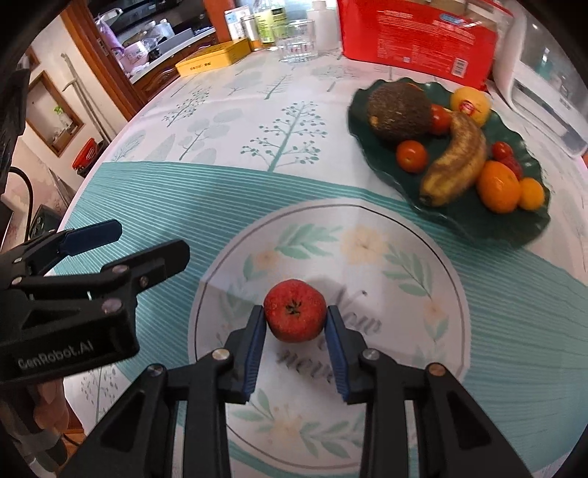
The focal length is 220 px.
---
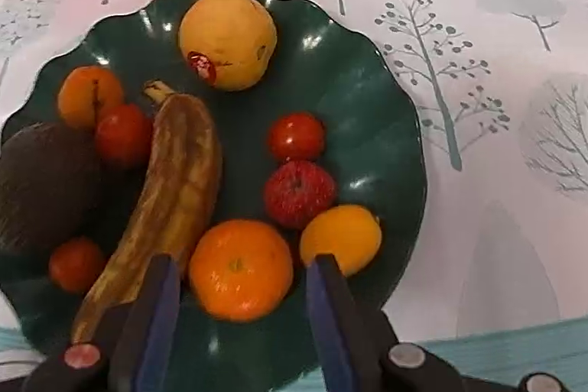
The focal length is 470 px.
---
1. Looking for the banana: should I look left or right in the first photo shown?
right
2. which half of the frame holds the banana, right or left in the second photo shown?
left
